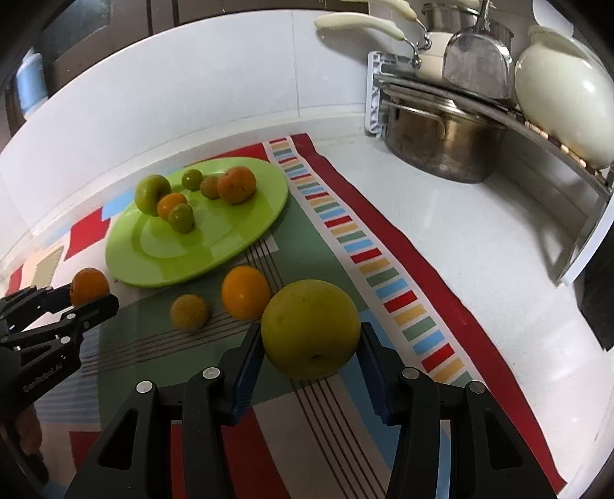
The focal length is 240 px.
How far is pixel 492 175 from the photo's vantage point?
309mm

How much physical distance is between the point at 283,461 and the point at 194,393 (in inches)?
2.99

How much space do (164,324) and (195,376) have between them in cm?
10.8

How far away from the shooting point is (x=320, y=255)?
0.633 feet

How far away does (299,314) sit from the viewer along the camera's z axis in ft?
0.319

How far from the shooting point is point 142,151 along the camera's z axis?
10.64 inches

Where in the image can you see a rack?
[575,161]

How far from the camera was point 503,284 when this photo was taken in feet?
0.538

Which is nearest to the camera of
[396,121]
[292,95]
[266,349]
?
[266,349]

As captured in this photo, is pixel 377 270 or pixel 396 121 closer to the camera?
pixel 377 270

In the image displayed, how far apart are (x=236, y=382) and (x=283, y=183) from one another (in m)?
0.204

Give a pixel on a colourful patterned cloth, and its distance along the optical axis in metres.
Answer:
[388, 246], 0.198 metres

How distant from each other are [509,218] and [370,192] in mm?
200

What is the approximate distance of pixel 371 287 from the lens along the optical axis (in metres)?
0.171

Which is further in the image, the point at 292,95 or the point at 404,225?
the point at 292,95

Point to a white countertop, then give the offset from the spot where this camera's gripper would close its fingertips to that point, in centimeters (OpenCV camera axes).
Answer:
(480, 246), offset (17.3, -5.4, 6.7)

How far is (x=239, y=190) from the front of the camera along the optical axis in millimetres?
222

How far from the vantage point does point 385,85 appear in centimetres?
27.4

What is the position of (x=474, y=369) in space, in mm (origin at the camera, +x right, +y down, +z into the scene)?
(111, 71, 120)

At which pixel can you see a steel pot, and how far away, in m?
[441,149], 0.255 m

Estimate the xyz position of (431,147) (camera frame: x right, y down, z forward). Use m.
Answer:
(0.164, -0.157, 0.261)
